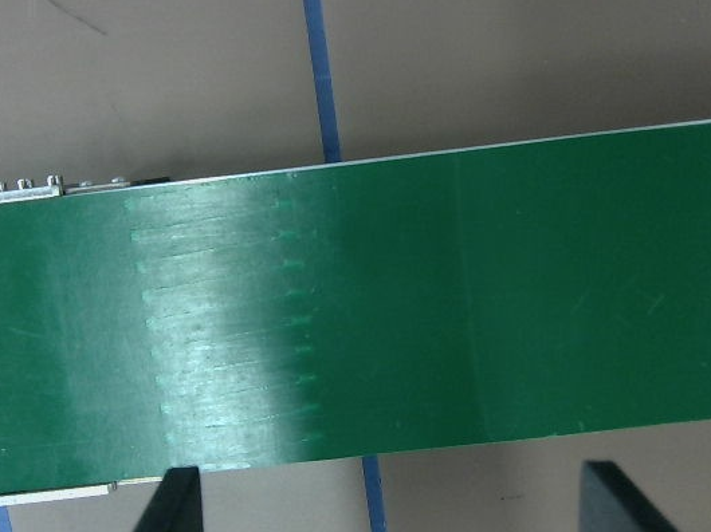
What's the difference between how far pixel (585, 93) is and how far pixel (374, 263) is from the camera? Measure in cm. Format: JSON -> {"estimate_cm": 5.3}
Let me know the depth of pixel (236, 276). Measure in cm. Format: JSON -> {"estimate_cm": 30.9}
How far off is pixel (30, 82) from whoever took this picture? Measure in cm. Format: JSON -> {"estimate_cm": 35.5}
Please tell me the depth of pixel (631, 496) as seen from the camera. Measure in cm. Format: JSON -> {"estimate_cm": 12.8}
Give the depth of pixel (690, 413) relative to the camera. Measure in cm. Format: JSON -> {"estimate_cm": 32.1}
